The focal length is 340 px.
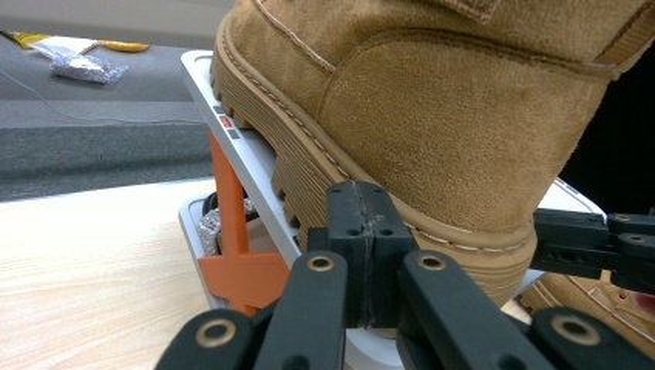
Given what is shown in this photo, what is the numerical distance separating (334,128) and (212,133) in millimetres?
103

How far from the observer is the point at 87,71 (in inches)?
60.47

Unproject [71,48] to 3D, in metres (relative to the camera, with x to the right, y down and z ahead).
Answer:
(-1.262, -0.678, 1.642)

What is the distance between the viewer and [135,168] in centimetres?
122.9

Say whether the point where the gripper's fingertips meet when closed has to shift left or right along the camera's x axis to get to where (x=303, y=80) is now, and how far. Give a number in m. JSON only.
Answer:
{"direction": "left", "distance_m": 0.021}

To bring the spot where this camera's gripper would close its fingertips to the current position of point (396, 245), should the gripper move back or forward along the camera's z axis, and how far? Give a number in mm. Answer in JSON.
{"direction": "back", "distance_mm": 35}

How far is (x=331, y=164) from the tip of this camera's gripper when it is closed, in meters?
0.035

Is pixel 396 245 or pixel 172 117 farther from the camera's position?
pixel 172 117

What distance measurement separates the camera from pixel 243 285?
20.6 centimetres

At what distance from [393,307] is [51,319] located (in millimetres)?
285

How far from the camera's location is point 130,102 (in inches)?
59.55

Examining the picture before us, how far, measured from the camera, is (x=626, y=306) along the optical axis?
33.4 cm

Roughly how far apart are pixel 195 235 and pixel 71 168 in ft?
3.662

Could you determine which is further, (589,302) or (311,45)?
(589,302)

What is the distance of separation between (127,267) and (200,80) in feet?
0.594

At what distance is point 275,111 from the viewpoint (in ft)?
0.537

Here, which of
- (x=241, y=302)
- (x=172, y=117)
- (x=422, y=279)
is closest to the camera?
(x=422, y=279)

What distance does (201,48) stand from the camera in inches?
54.20

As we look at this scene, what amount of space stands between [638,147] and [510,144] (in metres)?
1.075

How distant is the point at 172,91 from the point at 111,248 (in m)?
1.582

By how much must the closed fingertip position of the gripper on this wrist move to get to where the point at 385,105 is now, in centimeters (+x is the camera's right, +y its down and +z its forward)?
(1.3, -3.8, 1.5)

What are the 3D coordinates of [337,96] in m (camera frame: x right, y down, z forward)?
(0.004, -0.038, 0.143)

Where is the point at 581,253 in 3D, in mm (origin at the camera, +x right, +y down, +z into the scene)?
(106, 29, 139)

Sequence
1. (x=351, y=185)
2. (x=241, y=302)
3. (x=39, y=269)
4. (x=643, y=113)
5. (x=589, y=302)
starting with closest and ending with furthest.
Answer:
(x=351, y=185) < (x=241, y=302) < (x=39, y=269) < (x=589, y=302) < (x=643, y=113)

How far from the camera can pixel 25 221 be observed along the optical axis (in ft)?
0.976

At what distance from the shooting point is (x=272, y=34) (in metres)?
0.169
